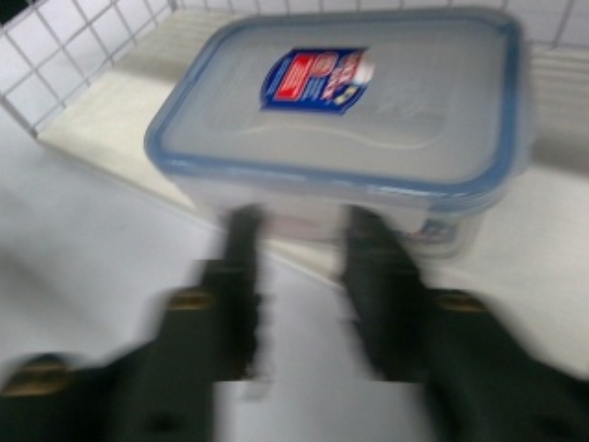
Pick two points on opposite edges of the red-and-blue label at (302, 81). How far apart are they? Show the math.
True size ≈ 3.8 cm
Edge pixels: (265, 81), (369, 81)
Size in pixels = 369 - 265 = 104 px
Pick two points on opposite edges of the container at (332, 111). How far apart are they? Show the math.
True size ≈ 12.3 cm
Edge pixels: (146, 146), (530, 128)
Size in pixels = √((530 - 146)² + (146 - 128)²) = 384 px
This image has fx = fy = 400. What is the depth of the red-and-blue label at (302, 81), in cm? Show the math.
Distance from the camera = focal length · true size / size in pixels = 400 · 3.8 / 104 = 14.6 cm
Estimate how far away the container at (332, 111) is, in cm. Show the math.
Distance from the camera = focal length · true size / size in pixels = 400 · 12.3 / 384 = 12.8 cm
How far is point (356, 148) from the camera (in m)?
0.12
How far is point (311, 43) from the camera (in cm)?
15.7
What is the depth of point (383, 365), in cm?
8.0
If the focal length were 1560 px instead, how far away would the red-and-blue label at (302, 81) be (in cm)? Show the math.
Distance from the camera = focal length · true size / size in pixels = 1560 · 3.8 / 104 = 57.0 cm
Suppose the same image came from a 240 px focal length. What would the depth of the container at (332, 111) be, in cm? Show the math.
Distance from the camera = focal length · true size / size in pixels = 240 · 12.3 / 384 = 7.7 cm
